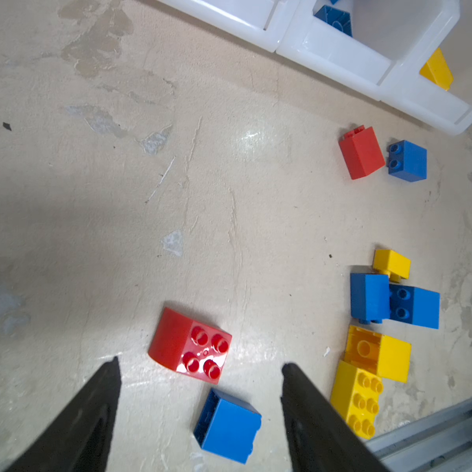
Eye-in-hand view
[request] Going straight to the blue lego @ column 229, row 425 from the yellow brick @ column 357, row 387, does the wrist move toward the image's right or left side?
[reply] left
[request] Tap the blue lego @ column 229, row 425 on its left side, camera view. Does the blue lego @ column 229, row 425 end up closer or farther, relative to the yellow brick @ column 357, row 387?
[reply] closer
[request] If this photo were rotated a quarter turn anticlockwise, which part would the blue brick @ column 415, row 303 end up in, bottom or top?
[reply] top
